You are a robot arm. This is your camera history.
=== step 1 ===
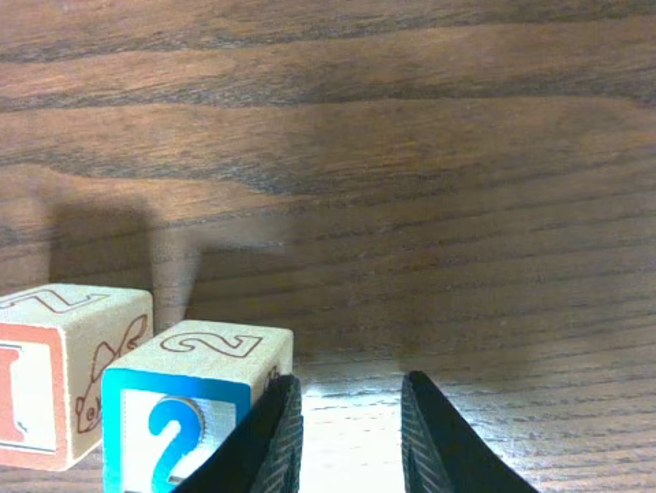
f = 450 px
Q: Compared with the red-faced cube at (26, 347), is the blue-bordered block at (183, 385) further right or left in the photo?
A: Right.
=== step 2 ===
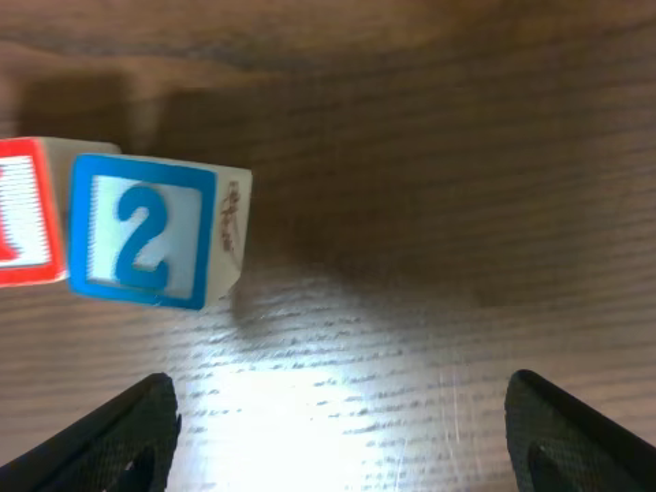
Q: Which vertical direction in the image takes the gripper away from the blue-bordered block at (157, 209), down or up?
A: Down.
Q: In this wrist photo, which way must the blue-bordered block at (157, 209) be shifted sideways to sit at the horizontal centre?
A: Right.
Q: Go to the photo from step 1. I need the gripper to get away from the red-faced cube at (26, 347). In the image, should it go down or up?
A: Down.
